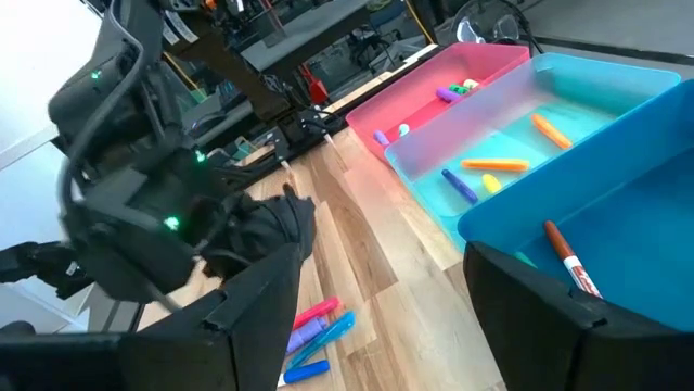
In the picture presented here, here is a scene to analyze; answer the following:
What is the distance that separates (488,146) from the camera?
0.475 meters

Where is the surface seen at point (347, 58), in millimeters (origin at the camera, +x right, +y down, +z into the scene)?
(-72, -1494, 3842)

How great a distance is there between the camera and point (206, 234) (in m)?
0.258

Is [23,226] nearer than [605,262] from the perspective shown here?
No

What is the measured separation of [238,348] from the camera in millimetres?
62

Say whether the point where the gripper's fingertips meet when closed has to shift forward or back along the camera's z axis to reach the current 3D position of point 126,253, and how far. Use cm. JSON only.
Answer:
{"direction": "forward", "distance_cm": 9.5}

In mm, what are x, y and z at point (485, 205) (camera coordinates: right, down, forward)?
(115, 10, 309)

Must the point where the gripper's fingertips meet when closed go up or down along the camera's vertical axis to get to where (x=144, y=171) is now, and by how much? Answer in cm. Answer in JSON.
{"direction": "up", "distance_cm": 3.4}

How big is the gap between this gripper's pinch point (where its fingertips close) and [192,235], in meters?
0.172

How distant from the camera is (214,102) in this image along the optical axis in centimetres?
129.9

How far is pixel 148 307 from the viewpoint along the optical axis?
583 mm

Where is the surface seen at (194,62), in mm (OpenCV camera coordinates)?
(-223, -184, 487)

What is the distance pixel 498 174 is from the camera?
42.6 centimetres

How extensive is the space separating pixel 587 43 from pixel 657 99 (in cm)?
248.7

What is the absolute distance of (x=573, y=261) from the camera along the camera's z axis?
11.31 inches

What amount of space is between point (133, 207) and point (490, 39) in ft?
7.356

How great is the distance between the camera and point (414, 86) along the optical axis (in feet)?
2.102

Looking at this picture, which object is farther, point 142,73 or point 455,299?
point 455,299

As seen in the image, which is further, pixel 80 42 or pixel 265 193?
pixel 265 193

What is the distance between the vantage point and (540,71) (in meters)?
0.463

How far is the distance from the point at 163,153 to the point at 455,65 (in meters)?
0.549

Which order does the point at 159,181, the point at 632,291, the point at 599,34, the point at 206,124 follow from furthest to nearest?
the point at 599,34 > the point at 206,124 > the point at 632,291 > the point at 159,181

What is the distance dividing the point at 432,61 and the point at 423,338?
1.618ft

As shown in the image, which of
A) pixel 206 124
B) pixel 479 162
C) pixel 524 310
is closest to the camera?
pixel 524 310

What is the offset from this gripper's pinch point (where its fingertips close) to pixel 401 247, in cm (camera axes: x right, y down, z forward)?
(4.6, 4.3, 30.5)

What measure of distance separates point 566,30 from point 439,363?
2.988 meters

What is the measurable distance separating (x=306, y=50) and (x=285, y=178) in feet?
1.781
